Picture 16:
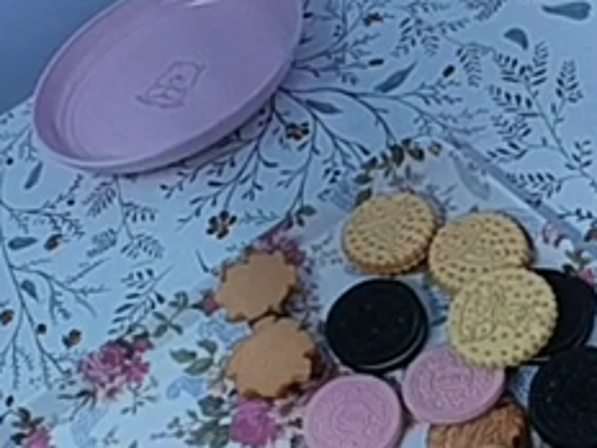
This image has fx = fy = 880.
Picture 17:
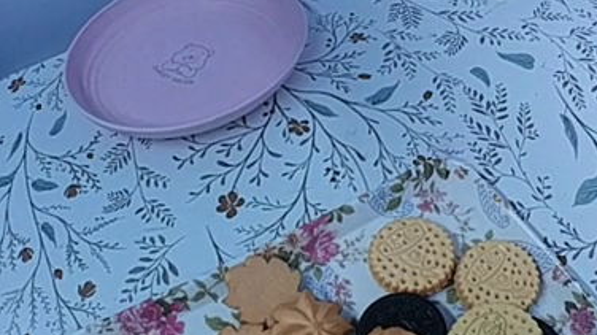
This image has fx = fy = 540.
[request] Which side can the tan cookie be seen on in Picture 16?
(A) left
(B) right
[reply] (B) right
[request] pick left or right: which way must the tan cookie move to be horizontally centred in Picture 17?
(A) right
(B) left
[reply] (B) left
